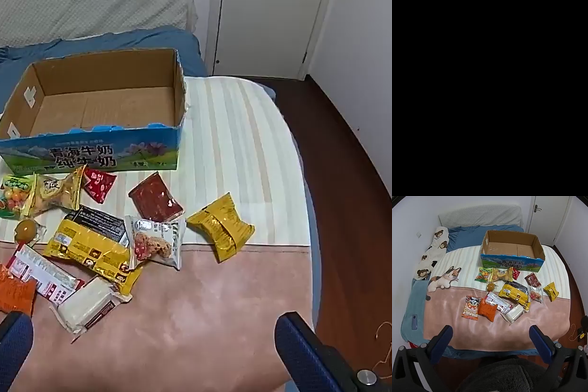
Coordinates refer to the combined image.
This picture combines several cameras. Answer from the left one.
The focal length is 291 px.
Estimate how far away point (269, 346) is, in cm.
39.0
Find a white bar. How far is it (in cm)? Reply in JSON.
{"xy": [88, 304], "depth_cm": 40.4}
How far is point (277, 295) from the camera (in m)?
0.41
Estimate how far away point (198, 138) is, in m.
0.52
